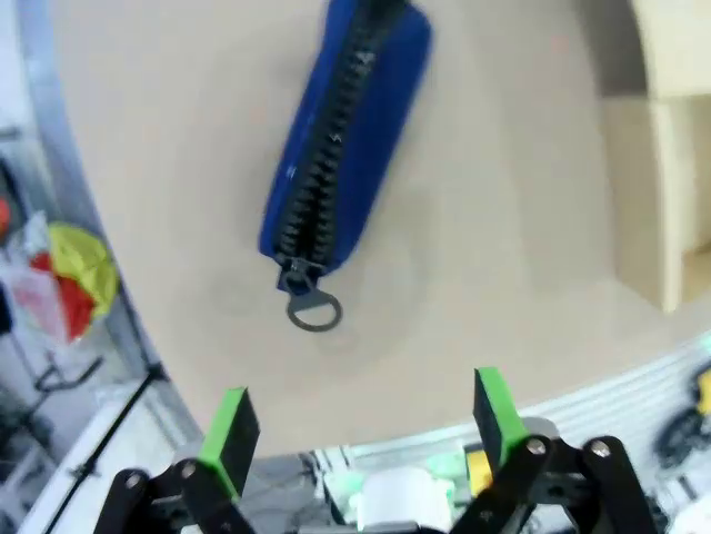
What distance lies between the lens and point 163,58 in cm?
28.6

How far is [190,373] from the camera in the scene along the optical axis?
398mm

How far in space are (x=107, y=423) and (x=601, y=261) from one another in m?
1.807

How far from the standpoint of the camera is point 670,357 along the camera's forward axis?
0.566 meters

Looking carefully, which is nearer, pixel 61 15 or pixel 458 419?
pixel 61 15

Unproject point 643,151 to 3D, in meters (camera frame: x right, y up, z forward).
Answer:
(0.232, 0.098, 0.258)

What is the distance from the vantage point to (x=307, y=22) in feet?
0.922

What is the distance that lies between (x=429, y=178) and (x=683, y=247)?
31.1 centimetres

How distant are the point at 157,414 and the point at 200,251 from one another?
5.017ft

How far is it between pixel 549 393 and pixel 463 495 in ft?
1.183

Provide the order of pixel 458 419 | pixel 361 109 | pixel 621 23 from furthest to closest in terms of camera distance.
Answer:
1. pixel 458 419
2. pixel 621 23
3. pixel 361 109

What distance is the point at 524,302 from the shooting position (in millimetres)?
370

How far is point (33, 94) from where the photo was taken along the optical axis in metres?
1.000

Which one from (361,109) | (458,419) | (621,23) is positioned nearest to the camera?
(361,109)

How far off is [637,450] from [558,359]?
0.534m

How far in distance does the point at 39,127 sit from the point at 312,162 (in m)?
1.452

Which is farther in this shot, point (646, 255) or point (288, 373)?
point (288, 373)

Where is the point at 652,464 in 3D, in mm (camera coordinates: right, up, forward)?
(679, -439, 674)

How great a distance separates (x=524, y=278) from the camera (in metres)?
0.362

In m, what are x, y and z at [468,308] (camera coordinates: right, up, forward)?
(0.105, -0.034, 0.372)

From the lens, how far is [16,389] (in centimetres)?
146.8

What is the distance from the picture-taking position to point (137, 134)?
30.8 cm

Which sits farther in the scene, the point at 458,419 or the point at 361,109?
the point at 458,419
